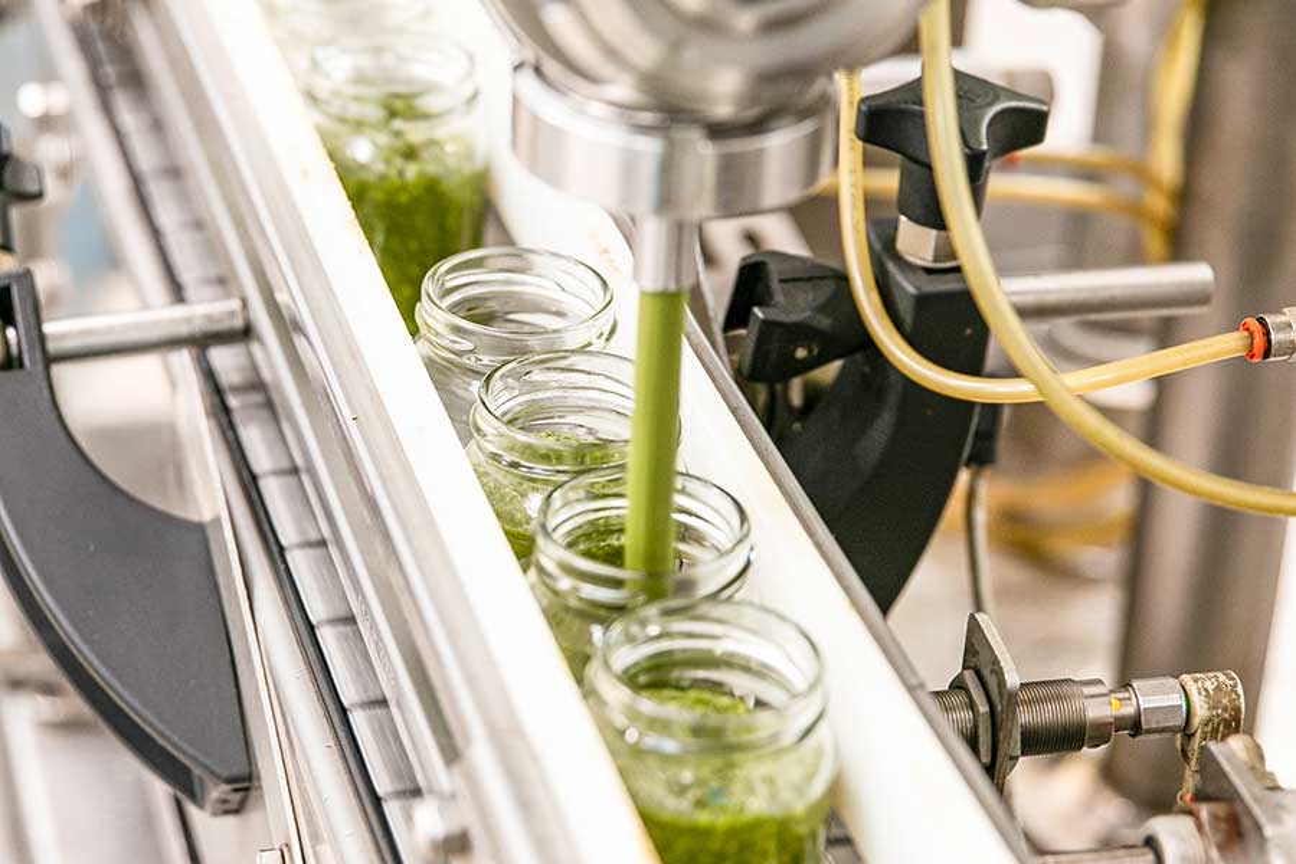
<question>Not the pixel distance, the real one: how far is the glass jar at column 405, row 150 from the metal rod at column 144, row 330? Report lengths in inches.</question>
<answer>4.2 inches.</answer>
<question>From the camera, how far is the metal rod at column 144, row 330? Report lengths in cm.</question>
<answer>82.3 centimeters.</answer>
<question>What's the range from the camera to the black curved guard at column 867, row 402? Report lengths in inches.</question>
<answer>31.8 inches.</answer>
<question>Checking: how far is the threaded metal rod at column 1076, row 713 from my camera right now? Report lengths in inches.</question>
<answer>27.2 inches.</answer>
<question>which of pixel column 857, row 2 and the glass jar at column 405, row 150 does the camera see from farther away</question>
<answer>The glass jar at column 405, row 150.</answer>
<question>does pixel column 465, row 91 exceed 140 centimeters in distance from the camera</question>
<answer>No.</answer>
